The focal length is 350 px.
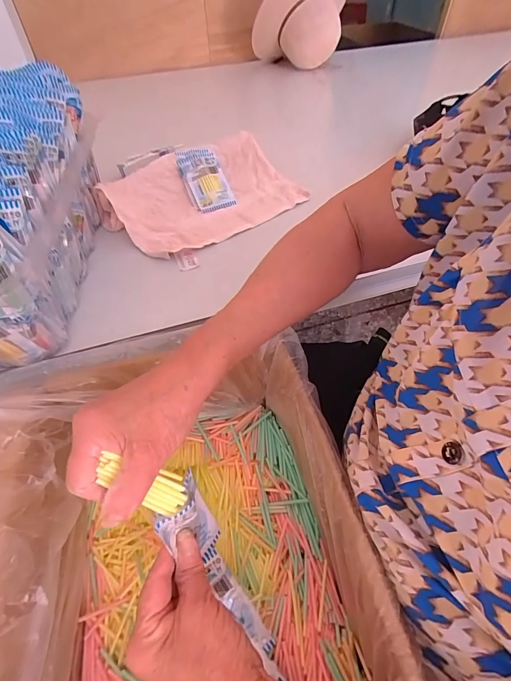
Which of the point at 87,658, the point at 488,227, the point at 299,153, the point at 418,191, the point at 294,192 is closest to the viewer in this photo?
the point at 488,227

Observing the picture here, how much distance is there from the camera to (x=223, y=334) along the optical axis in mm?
263

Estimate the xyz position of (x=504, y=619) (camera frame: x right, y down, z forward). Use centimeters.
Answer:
(13.4, 15.0, 18.8)

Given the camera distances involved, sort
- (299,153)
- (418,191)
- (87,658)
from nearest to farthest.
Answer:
(418,191) < (87,658) < (299,153)

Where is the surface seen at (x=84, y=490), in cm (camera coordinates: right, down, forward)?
(-11.3, 9.9, 23.2)

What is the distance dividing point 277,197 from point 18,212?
421mm

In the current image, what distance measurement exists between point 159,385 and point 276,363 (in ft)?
0.588

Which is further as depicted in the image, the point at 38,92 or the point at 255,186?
the point at 255,186

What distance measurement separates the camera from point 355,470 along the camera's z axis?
0.277m

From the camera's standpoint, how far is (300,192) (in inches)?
24.95

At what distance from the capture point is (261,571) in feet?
1.295

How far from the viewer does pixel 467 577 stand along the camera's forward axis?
217mm

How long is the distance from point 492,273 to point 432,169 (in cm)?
9.2

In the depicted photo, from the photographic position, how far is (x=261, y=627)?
35.8 centimetres

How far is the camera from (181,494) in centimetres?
26.1

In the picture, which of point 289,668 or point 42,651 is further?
point 289,668

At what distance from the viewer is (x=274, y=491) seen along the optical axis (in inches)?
17.11

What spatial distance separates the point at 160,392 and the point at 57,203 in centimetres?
32.5

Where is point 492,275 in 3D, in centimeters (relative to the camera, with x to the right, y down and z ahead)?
(13.6, -3.7, 20.0)

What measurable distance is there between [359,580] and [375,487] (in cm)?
7.6

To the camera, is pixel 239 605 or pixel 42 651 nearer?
pixel 42 651

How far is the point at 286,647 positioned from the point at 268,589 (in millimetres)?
51

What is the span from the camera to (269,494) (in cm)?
43.8
